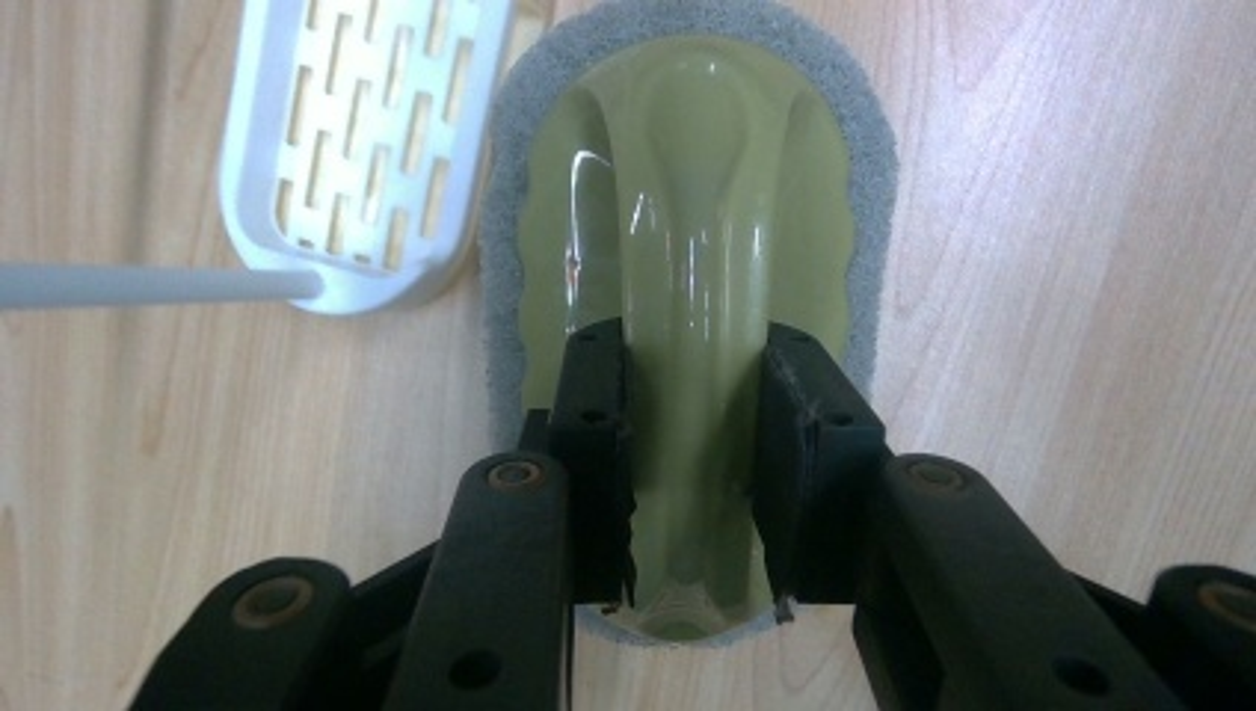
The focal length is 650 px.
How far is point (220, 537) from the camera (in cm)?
21.9
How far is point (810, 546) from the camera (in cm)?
8.0
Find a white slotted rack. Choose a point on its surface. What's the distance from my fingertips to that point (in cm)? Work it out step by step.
Where the fingertips would meet: pixel (682, 398), depth ≈ 11.4 cm
White slotted rack: pixel (362, 146), depth ≈ 18.5 cm
Forward = object depth - fingertip depth = 18.5 - 11.4 = 7.1 cm
Right of the fingertips ≈ -8.6 cm
Down from the fingertips ≈ -6.8 cm
Total distance = sqrt(forward^2 + right^2 + down^2) = sqrt(7.1^2 + (-8.6)^2 + (-6.8)^2) = 13.1 cm
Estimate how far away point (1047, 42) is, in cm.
16.2
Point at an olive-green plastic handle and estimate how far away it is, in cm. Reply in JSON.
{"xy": [697, 223], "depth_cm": 9.1}
